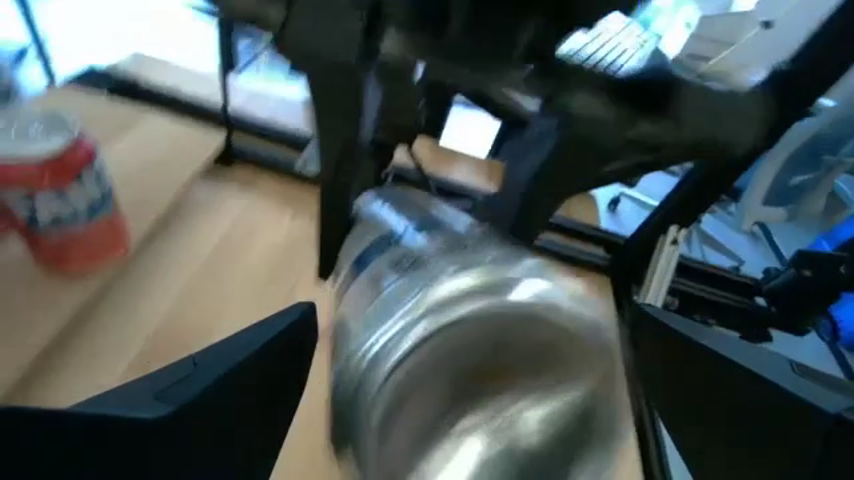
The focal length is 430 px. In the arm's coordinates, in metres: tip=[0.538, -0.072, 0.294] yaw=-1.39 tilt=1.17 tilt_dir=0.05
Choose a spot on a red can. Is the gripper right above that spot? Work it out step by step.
Red can: pixel (58, 198)
Where the gripper would land: (470, 319)
Gap right in the picture: about -0.224 m
Gap up in the picture: about 0.160 m
Picture right, in the arm's axes = (cos(yaw), sin(yaw)) = (cos(-1.39), sin(-1.39)) = (0.180, -0.984)
Picture up, in the arm's axes = (-sin(yaw), cos(yaw)) = (0.984, 0.180)
Move = gap right * picture right + gap up * picture up = -0.224 * (0.180, -0.984) + 0.160 * (0.984, 0.180) = (0.117, 0.249) m
Target = tip + move = (0.538, -0.072) + (0.117, 0.249) = (0.655, 0.177) m
Length of the move = sqrt(0.117^2 + 0.249^2) = 0.275 m
Lined up (within 0.02 m)? 0.275 >= 0.02, so no
